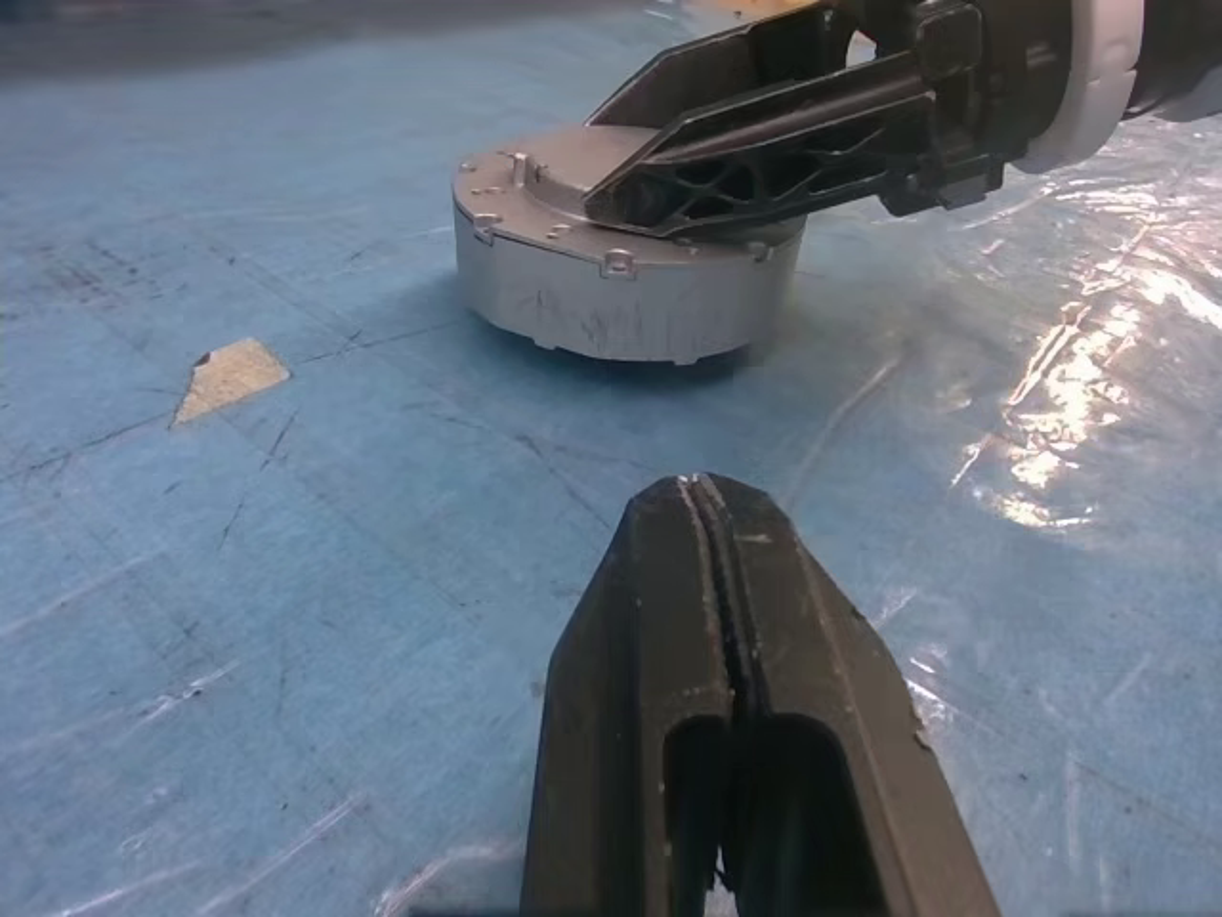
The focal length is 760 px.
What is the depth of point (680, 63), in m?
0.20
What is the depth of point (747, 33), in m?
0.20
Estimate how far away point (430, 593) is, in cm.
13.2
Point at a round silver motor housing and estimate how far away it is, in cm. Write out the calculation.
Pixel: (554, 277)
Edges: (456, 212), (791, 276)
Size in pixels = sqrt((791 - 456)^2 + (276 - 212)^2) = 341 px
Physical size: about 8.2 cm
Distance = focal length * physical size / size in pixels = 760 * 8.2 / 341 = 18.3 cm
